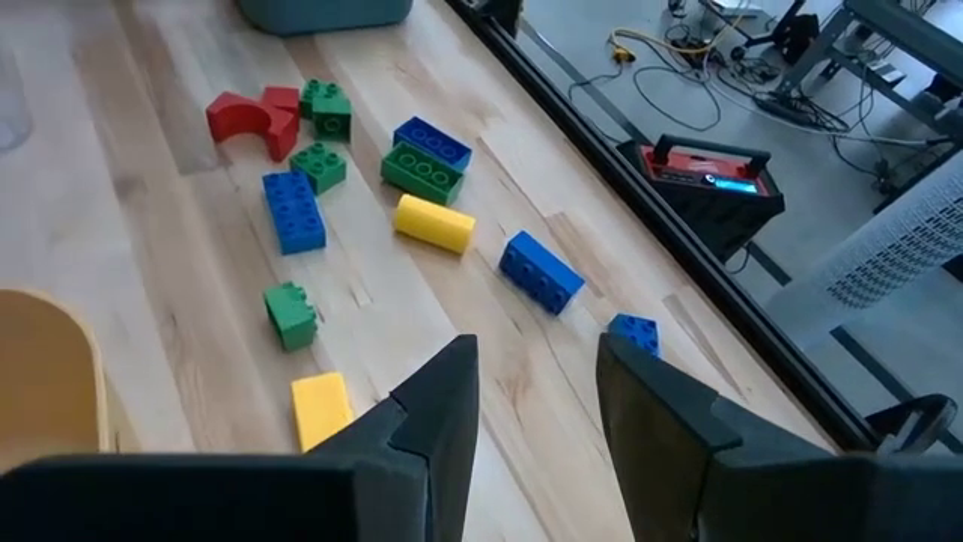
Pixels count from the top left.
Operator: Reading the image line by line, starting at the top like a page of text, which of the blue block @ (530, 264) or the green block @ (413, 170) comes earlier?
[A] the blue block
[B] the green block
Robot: B
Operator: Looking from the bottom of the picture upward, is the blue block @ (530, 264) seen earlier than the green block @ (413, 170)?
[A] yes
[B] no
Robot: A
